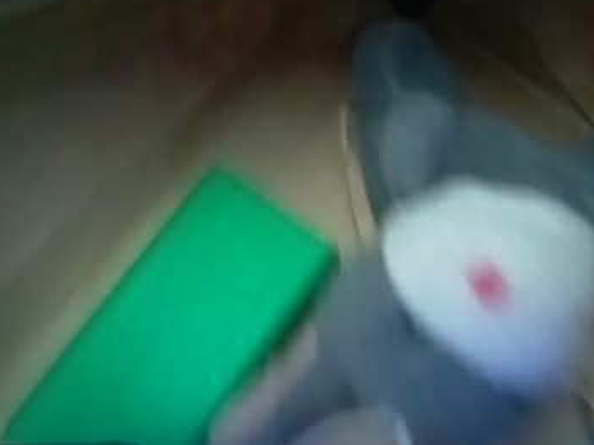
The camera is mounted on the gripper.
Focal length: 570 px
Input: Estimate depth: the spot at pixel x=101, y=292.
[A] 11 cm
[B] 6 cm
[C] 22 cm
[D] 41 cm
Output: A
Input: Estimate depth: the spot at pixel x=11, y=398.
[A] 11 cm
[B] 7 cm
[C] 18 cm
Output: A
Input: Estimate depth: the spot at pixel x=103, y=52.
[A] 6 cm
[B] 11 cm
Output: B
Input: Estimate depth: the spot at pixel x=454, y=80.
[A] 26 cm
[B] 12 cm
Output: B
